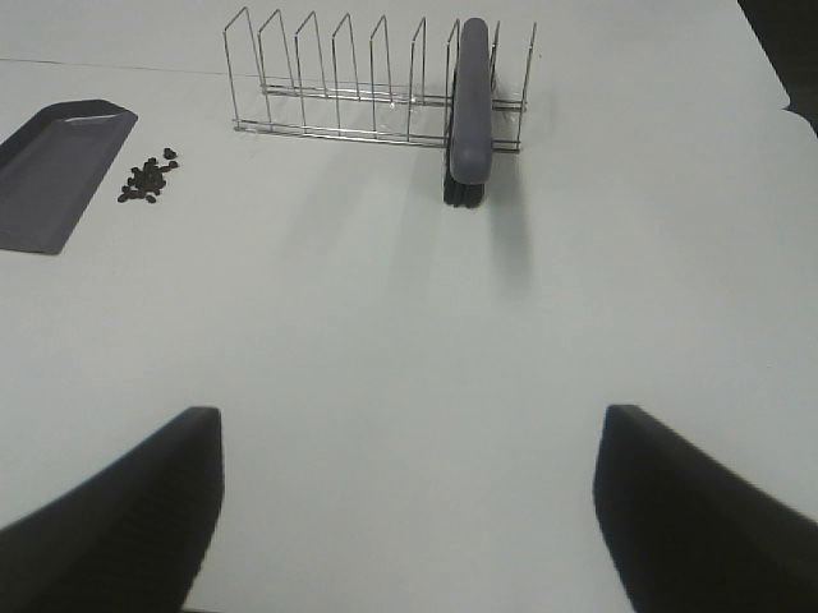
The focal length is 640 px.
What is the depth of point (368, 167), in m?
0.631
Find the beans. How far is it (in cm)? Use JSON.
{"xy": [148, 178], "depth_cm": 61.7}
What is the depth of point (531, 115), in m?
0.694
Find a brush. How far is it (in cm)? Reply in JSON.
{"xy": [469, 121], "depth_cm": 42.9}
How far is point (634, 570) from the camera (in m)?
0.103
